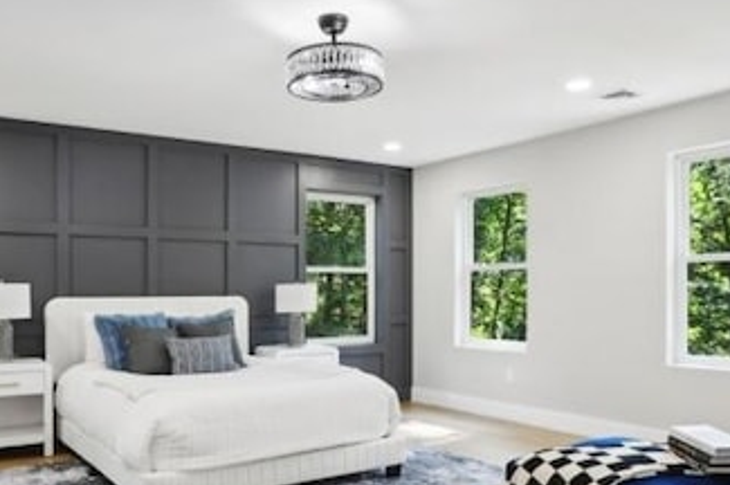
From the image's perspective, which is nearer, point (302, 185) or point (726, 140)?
point (726, 140)

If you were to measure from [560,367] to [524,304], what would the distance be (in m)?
0.73

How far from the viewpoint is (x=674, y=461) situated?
108 inches

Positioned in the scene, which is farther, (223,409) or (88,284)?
(88,284)

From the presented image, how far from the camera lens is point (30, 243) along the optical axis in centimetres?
536

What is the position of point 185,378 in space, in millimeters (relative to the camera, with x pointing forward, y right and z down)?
(4429, -1159, 878)

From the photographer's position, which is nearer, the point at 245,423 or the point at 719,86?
the point at 245,423

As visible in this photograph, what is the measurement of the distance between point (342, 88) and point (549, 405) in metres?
3.58

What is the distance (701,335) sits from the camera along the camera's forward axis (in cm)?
508

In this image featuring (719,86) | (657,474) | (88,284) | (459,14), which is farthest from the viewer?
(88,284)

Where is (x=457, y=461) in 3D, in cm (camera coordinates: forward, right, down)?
(471, 62, 149)

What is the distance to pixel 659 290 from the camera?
5.20m

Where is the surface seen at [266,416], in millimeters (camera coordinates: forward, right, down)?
(3735, -539, 947)

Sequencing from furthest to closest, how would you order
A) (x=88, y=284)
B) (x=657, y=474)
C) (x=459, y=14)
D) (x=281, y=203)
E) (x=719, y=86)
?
(x=281, y=203), (x=88, y=284), (x=719, y=86), (x=459, y=14), (x=657, y=474)

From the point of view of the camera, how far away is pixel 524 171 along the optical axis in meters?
6.32

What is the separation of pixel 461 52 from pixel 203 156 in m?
2.96

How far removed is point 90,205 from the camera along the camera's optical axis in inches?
222

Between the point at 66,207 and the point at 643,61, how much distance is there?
4222 mm

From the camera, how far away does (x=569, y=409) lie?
225 inches

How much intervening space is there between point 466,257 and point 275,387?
351cm

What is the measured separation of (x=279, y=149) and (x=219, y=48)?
2709 mm

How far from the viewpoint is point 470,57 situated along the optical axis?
13.4 feet

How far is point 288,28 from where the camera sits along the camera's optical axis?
3613 mm
